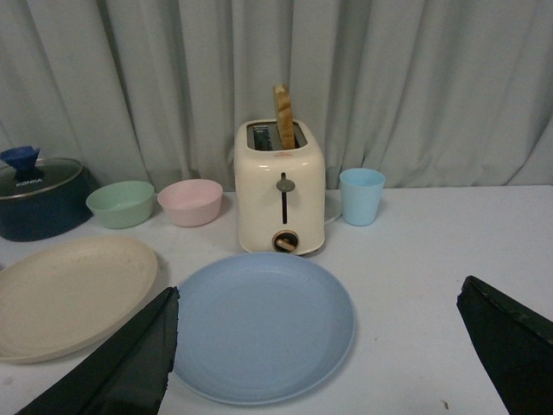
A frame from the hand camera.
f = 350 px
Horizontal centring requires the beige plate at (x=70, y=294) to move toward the right.
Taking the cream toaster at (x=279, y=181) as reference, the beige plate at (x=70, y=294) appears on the left side in the photo.
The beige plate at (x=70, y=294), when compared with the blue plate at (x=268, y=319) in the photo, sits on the left.
